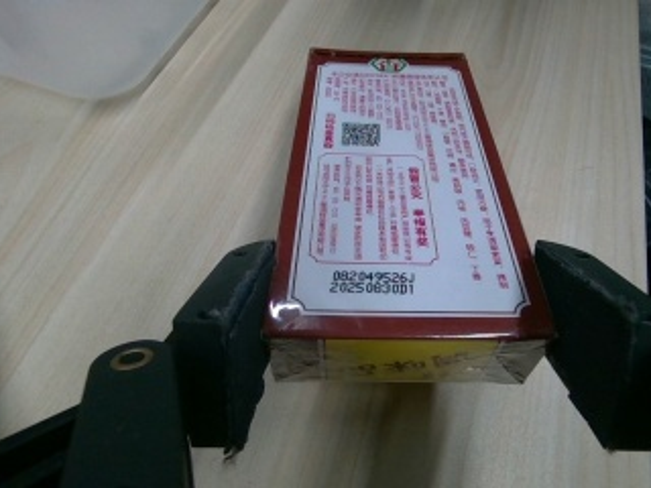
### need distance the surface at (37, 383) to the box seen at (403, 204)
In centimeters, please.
12.1 cm

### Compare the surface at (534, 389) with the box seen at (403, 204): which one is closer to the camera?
the box seen at (403, 204)

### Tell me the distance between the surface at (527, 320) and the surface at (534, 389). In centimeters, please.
7.1 cm

